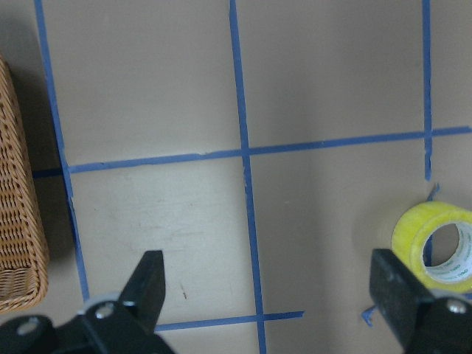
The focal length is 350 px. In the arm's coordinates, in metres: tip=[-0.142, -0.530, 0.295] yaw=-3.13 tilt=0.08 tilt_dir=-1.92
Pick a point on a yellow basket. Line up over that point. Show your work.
Yellow basket: pixel (20, 284)
Going straight down, the gripper lands at: (250, 174)
Gap right in the image ≈ -0.289 m
Gap up in the image ≈ -0.127 m
Image right, in the arm's axes = (cos(yaw), sin(yaw)) = (cos(-3.13), sin(-3.13)) = (-1.000, -0.012)
Image up, in the arm's axes = (-sin(yaw), cos(yaw)) = (0.012, -1.000)
Move = gap right × image right + gap up × image up = -0.289 × (-1.000, -0.012) + (-0.127) × (0.012, -1.000) = (0.287, 0.130) m
Goal = tip + move = (-0.142, -0.530) + (0.287, 0.130) = (0.145, -0.400) m
Length of the move = √(0.287² + 0.130²) = 0.315 m
Lined up to begin with (within 0.02 m)? 0.315 ≥ 0.02, so no
